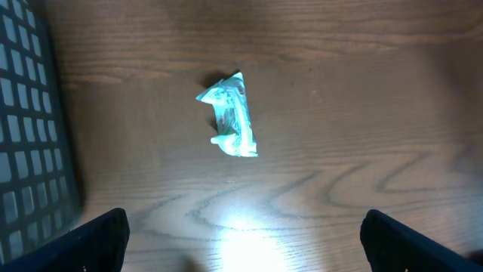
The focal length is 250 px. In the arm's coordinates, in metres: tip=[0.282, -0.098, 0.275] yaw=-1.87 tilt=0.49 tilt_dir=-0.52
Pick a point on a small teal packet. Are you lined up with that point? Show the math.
Small teal packet: pixel (225, 94)
Spot straight below the gripper: (220, 163)
Gap right in the image ≈ 0.005 m
Gap up in the image ≈ 0.102 m
Image right, in the arm's axes = (cos(yaw), sin(yaw)) = (cos(-1.87), sin(-1.87)) = (-0.295, -0.956)
Image up, in the arm's axes = (-sin(yaw), cos(yaw)) = (0.956, -0.295)
Move = gap right × image right + gap up × image up = 0.005 × (-0.295, -0.956) + 0.102 × (0.956, -0.295) = (0.096, -0.035) m
Goal = tip + move = (0.282, -0.098) + (0.096, -0.035) = (0.378, -0.133) m
Distance to move = √(0.096² + (-0.035)²) = 0.102 m
Lined up (within 0.02 m)? 0.102 ≥ 0.02, so no
